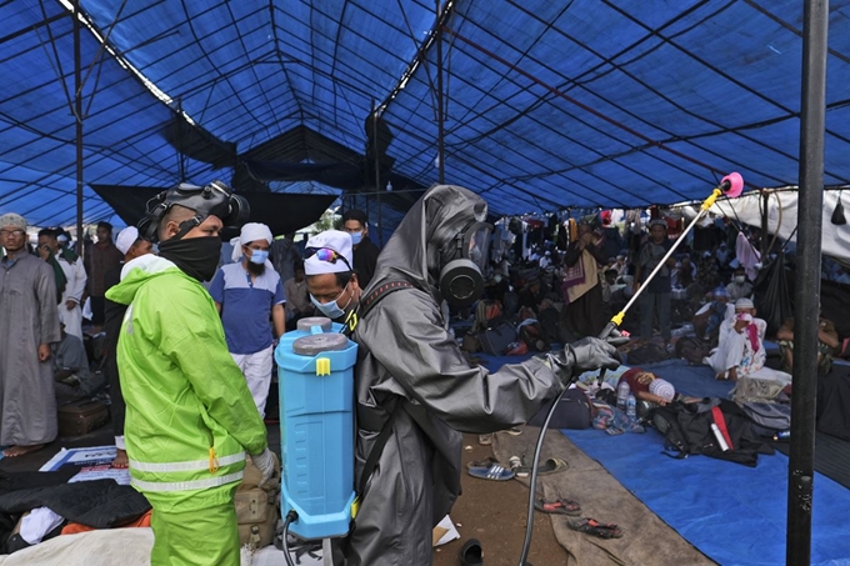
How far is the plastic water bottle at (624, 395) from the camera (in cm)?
559.8
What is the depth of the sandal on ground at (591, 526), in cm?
329.5
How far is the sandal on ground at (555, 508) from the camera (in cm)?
360.0
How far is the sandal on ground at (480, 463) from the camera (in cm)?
438.3
